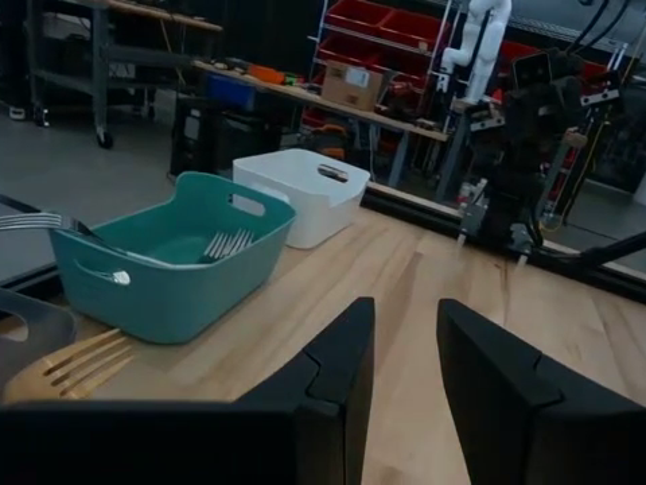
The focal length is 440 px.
### Going 0.15 m along the direction the fingers point: short of the fork seen at x=66, y=375 still? Yes or no?
No.

### need to line the fingers up with the fork seen at x=66, y=375, which way, left or right?
Left.

